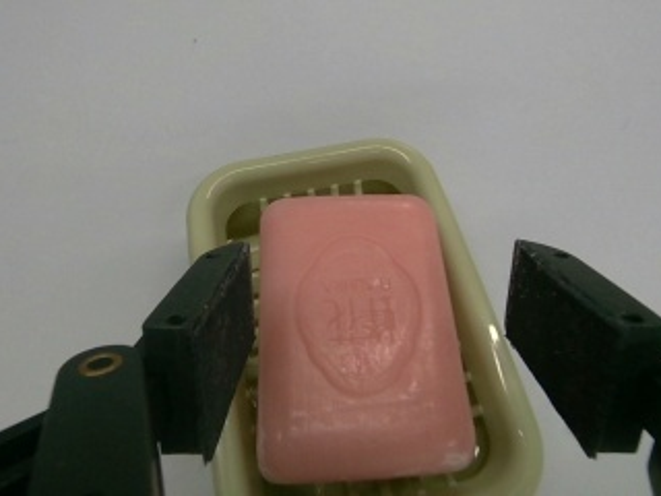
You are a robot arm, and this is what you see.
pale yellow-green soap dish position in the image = <335, 164>
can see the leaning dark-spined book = no
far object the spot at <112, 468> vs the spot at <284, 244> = spot at <284, 244>
